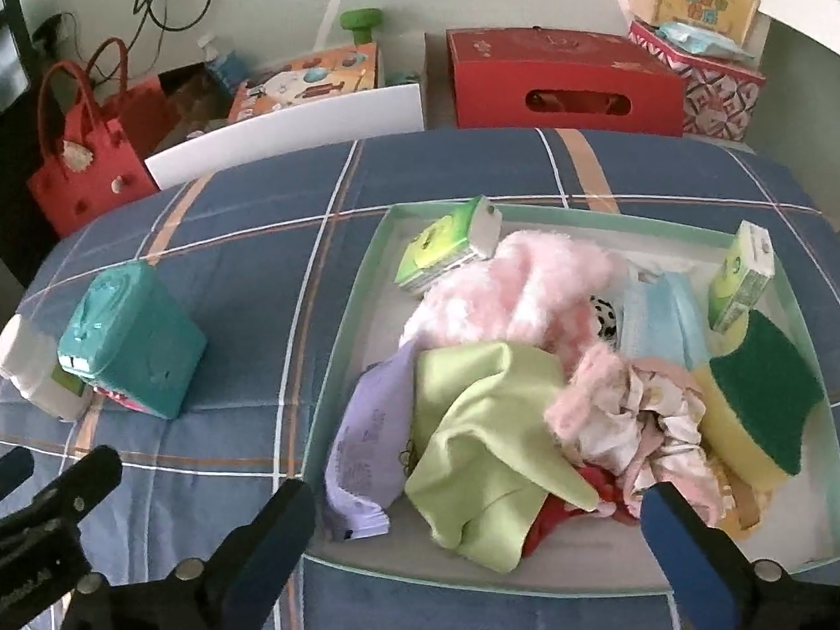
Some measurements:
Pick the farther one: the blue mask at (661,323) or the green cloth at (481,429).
blue mask
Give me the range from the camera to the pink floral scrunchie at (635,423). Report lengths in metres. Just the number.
0.162
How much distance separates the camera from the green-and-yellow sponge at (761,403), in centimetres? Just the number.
16.5
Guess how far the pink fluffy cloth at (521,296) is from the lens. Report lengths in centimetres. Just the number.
18.4
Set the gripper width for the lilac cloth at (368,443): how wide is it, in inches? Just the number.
1.3
